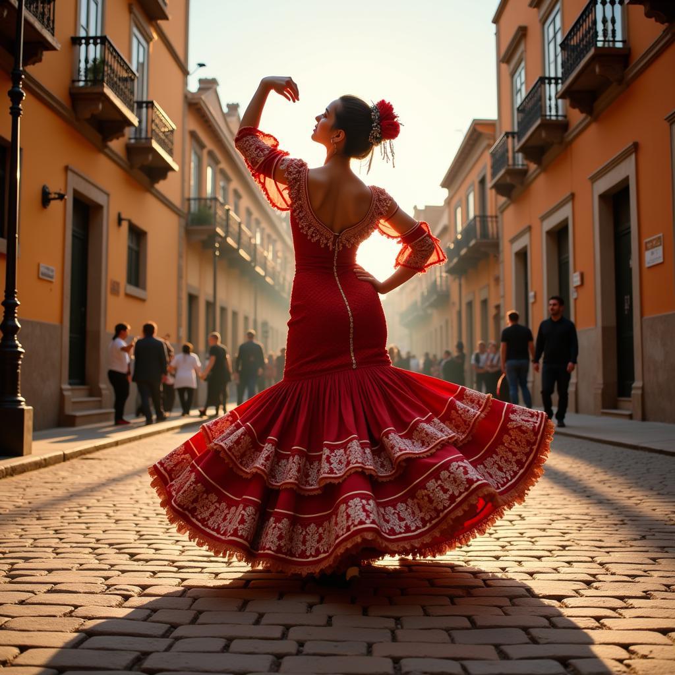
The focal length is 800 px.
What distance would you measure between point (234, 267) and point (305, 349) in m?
27.1

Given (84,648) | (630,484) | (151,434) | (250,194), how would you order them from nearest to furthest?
(84,648) → (630,484) → (151,434) → (250,194)

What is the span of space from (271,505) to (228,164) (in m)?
26.9

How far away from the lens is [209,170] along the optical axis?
25906 millimetres

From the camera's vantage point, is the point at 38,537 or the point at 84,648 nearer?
the point at 84,648

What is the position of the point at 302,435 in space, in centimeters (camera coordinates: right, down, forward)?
(-14, 38, 314)

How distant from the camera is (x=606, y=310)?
1384 centimetres

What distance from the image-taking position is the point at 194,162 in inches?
935

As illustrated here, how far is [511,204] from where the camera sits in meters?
21.2

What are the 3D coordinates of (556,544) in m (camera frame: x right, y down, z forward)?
(1.10, 1.04, 4.03)

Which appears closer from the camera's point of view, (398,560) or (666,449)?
(398,560)

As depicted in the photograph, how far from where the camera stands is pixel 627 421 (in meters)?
12.0

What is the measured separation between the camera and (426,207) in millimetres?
58531

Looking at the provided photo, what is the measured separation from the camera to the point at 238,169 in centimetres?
3011

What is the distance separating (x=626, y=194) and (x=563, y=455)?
279 inches

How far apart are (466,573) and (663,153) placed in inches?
373

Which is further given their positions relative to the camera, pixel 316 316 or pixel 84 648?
pixel 316 316

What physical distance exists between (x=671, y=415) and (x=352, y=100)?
899 cm

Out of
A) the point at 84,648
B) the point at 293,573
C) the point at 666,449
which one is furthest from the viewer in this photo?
the point at 666,449

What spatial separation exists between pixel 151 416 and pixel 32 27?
6161 millimetres

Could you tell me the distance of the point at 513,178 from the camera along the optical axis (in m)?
19.4

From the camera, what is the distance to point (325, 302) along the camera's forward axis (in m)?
3.34

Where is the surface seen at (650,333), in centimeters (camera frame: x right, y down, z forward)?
(453, -6, 1159)
